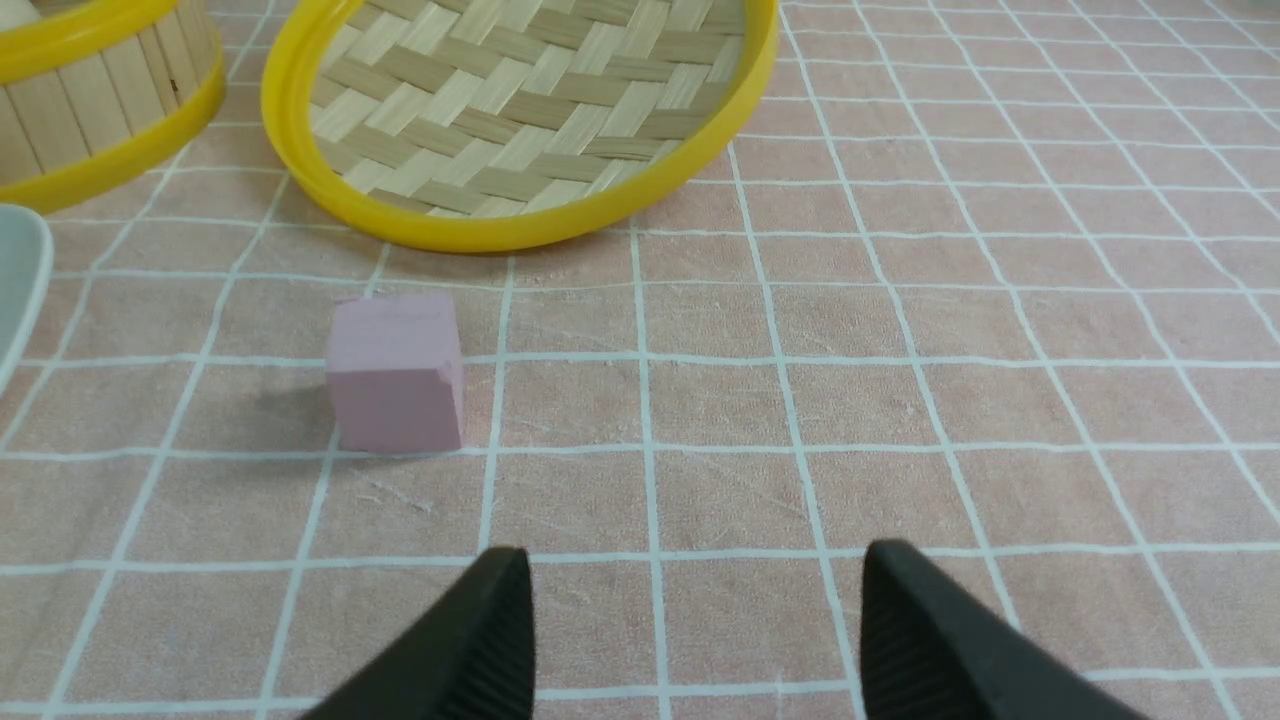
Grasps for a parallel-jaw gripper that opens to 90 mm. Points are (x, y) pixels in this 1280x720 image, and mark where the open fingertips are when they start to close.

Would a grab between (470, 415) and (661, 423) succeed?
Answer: No

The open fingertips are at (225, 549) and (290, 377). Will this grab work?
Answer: No

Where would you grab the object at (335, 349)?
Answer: [[308, 399], [498, 391]]

